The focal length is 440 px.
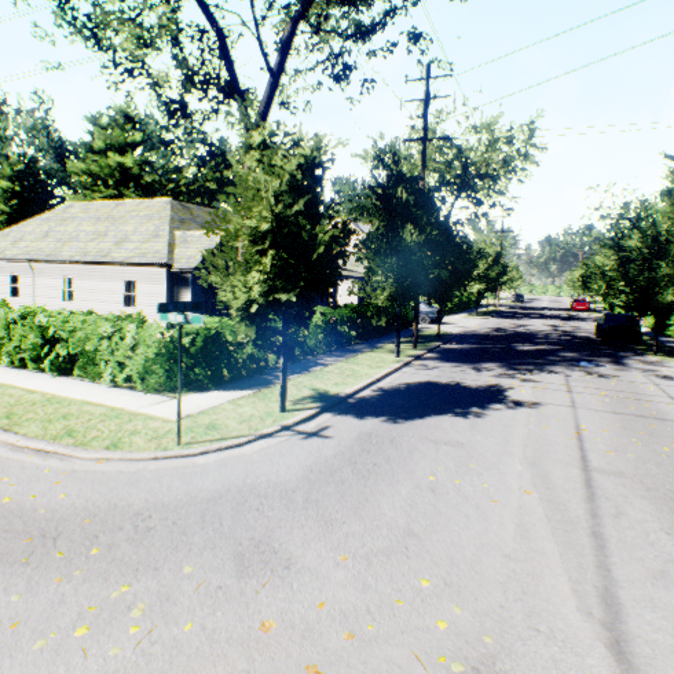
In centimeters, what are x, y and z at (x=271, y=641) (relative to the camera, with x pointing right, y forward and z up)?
(-53, 395, -255)

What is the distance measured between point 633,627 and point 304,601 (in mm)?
3025

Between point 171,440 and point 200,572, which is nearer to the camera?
point 200,572

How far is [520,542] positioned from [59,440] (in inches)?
295

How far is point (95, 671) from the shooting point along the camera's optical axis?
3.68 m

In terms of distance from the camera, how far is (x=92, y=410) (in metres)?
9.72

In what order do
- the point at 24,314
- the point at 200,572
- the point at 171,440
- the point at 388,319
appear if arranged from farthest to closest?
the point at 388,319 → the point at 24,314 → the point at 171,440 → the point at 200,572

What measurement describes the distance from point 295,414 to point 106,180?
196 ft

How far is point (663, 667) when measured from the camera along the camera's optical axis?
144 inches

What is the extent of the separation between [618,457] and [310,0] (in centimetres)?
1748

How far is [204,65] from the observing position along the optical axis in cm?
1619

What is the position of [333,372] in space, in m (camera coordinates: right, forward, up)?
(-0.07, 14.11, -1.07)

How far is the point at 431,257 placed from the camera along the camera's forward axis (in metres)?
15.1

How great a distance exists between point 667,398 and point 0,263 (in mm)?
35865

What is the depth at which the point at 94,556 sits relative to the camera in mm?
5066

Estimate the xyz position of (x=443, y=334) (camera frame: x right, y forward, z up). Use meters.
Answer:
(6.06, 24.53, 0.17)

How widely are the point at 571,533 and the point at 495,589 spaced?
65.5 inches

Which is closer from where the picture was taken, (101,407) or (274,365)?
(101,407)

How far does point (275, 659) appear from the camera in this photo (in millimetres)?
3780

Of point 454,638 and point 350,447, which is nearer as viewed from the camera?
point 454,638

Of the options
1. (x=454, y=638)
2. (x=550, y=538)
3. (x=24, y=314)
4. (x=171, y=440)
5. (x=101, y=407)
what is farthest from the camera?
(x=24, y=314)

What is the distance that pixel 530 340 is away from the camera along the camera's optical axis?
24.0 m

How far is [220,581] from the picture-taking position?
4683 mm
